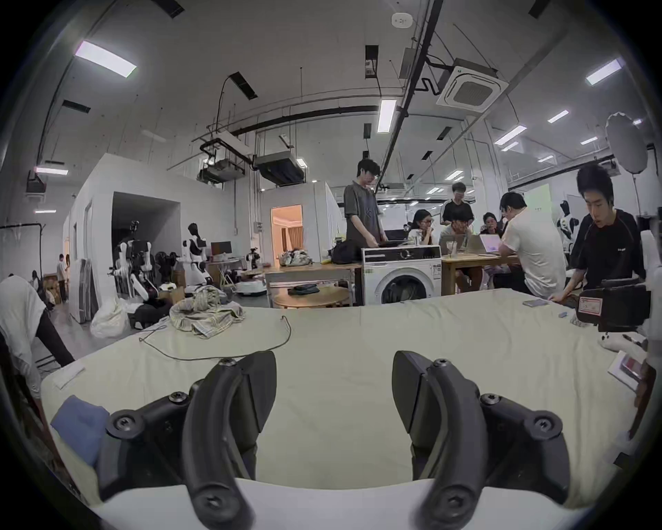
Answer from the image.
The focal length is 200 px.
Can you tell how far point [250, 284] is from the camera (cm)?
Around 368.5 centimeters.
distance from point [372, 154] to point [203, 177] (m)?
Looks like 6.457 meters.
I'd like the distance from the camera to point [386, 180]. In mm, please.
That's 8056 millimeters.
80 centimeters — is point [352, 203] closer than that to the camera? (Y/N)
N.
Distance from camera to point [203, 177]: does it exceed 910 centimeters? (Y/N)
N.
